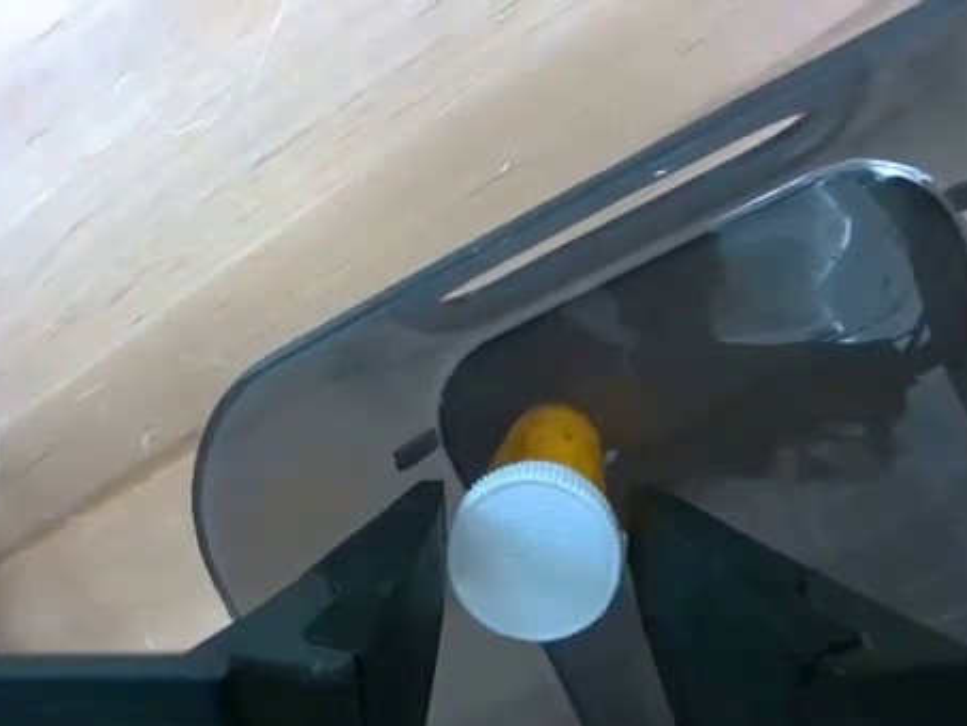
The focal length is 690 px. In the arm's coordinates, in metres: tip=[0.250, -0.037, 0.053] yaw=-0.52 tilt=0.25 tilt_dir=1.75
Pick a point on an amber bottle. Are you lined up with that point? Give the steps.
Amber bottle: at (539, 532)
Where the gripper would land: (539, 511)
Gap right in the image ≈ 0.001 m
Gap up in the image ≈ 0.000 m
Image right, in the arm's axes = (cos(yaw), sin(yaw)) = (cos(-0.52), sin(-0.52)) = (0.868, -0.497)
Image up, in the arm's axes = (-sin(yaw), cos(yaw)) = (0.497, 0.868)
Move = gap right × image right + gap up × image up = 0.001 × (0.868, -0.497) + 0.000 × (0.497, 0.868) = (0.001, 0.000) m
Target = tip + move = (0.250, -0.037) + (0.001, 0.000) = (0.251, -0.037) m
Length of the move = √(0.001² + 0.000²) = 0.001 m
Lined up (within 0.02 m)? 0.001 < 0.02, so yes
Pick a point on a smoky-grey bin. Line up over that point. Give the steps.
Smoky-grey bin: at (897, 385)
Where the gripper would land: (539, 511)
Gap right in the image ≈ 0.073 m
Gap up in the image ≈ 0.014 m
Image right, in the arm's axes = (cos(yaw), sin(yaw)) = (cos(-0.52), sin(-0.52)) = (0.868, -0.497)
Image up, in the arm's axes = (-sin(yaw), cos(yaw)) = (0.497, 0.868)
Move = gap right × image right + gap up × image up = 0.073 × (0.868, -0.497) + 0.014 × (0.497, 0.868) = (0.070, -0.024) m
Target = tip + move = (0.250, -0.037) + (0.070, -0.024) = (0.320, -0.061) m
Length of the move = √(0.070² + (-0.024)²) = 0.074 m
Already lined up (within 0.02 m)? 0.074 ≥ 0.02, so no
